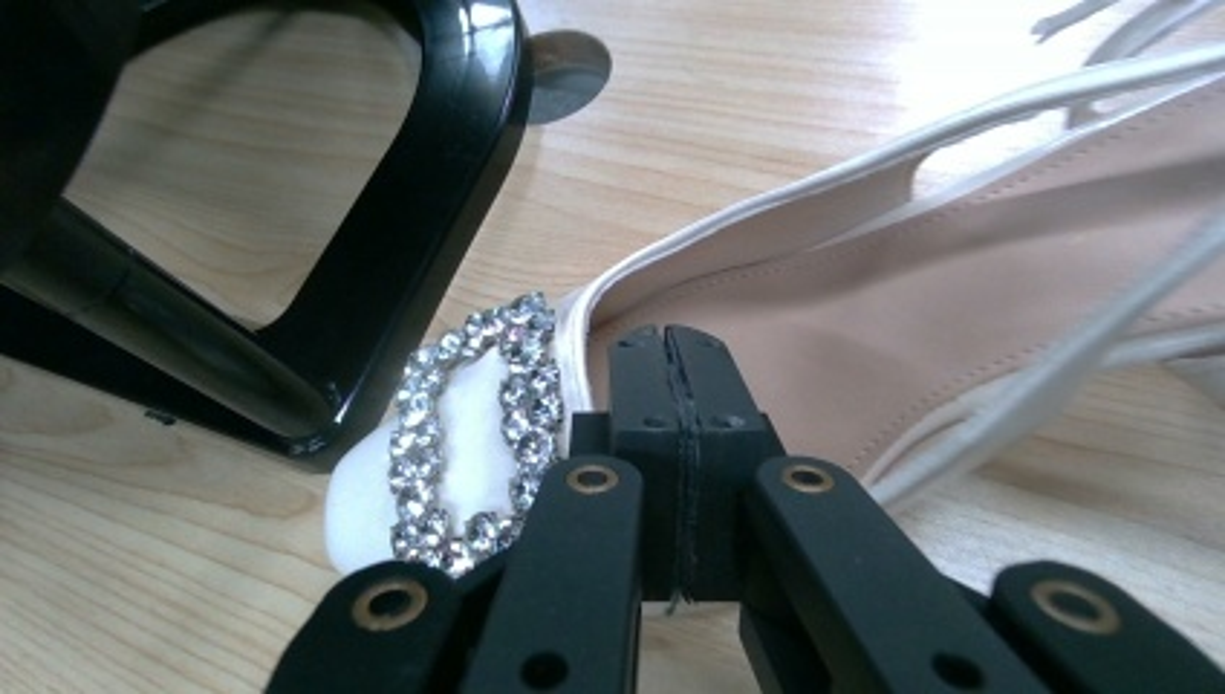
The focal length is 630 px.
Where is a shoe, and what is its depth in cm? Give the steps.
Pixel: (917, 319)
Edges: (865, 155), (989, 457)
Size in pixels = √((989 − 865)² + (457 − 155)²) = 326 px
True size ≈ 7.1 cm
Distance from the camera = focal length × true size / size in pixels = 630 × 7.1 / 326 = 13.7 cm
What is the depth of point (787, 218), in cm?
15.0
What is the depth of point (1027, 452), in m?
0.135
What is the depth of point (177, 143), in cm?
25.2
